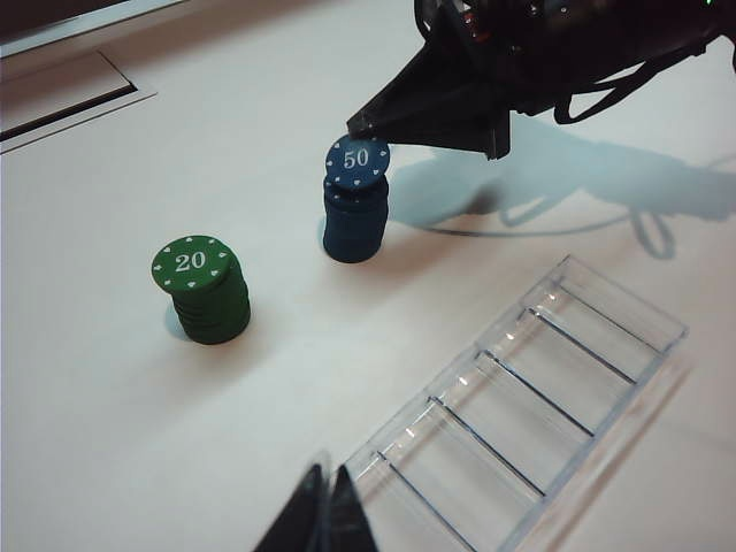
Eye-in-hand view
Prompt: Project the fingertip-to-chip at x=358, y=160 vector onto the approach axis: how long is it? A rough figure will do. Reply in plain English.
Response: Along the tool axis, the chip at x=358, y=160 sits beyond the tool tip by 23 centimetres.

